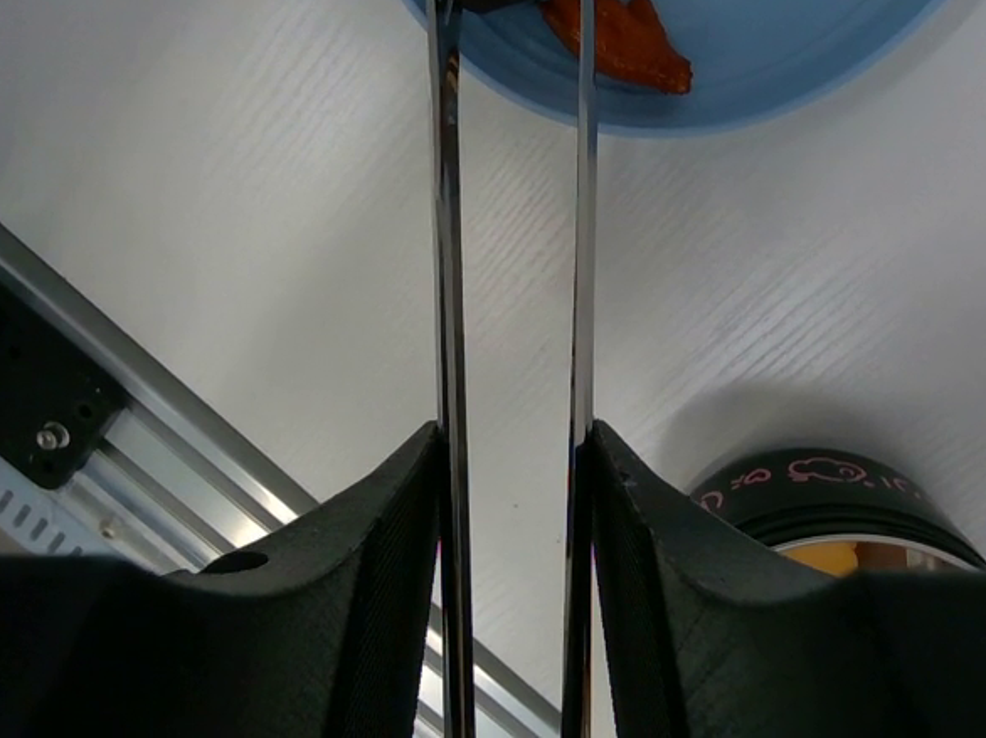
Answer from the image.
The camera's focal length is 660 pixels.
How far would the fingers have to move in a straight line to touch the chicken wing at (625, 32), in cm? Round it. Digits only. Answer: 13
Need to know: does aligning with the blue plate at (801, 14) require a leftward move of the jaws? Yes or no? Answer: no
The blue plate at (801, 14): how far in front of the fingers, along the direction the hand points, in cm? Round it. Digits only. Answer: 13
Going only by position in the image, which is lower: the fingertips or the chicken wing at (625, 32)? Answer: the fingertips
